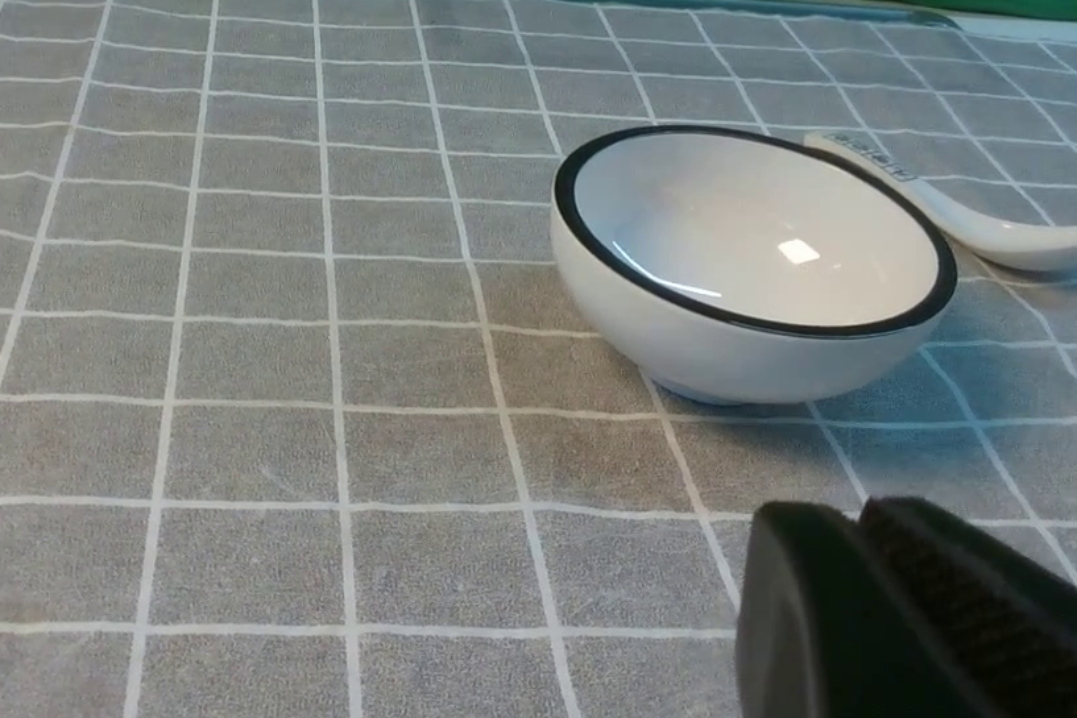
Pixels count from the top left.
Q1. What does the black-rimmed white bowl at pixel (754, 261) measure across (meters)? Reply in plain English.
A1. The black-rimmed white bowl at pixel (754, 261) measures 0.111 m across.

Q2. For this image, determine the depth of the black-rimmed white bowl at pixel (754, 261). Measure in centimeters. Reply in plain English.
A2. Looking through the camera, the black-rimmed white bowl at pixel (754, 261) is about 37.4 cm away.

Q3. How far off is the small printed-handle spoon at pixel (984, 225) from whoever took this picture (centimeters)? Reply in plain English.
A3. Seen from the camera, the small printed-handle spoon at pixel (984, 225) lies at a depth of 43.8 cm.

